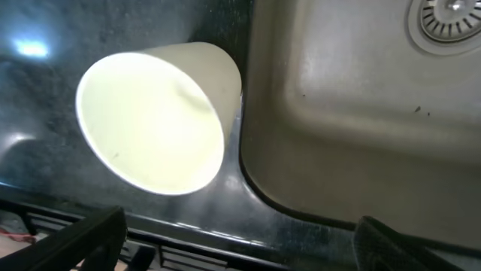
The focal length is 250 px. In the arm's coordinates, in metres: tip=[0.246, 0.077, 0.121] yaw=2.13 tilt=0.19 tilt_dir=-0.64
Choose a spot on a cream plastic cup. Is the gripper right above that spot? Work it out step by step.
Cream plastic cup: pixel (152, 150)
Going straight down, the gripper lands at: (280, 54)
Error right in the picture ≈ -0.062 m
Error up in the picture ≈ -0.005 m
Picture right, in the arm's axes = (cos(yaw), sin(yaw)) = (cos(2.13), sin(2.13)) = (-0.531, 0.848)
Picture up, in the arm's axes = (-sin(yaw), cos(yaw)) = (-0.848, -0.531)
Move = error right · picture right + error up · picture up = -0.062 · (-0.531, 0.848) + (-0.005) · (-0.848, -0.531) = (0.037, -0.050) m
Goal = tip + move = (0.246, 0.077) + (0.037, -0.050) = (0.283, 0.027) m
Length of the move = √(0.037² + (-0.050)²) = 0.062 m
Lined up (within 0.02 m)? 0.062 ≥ 0.02, so no
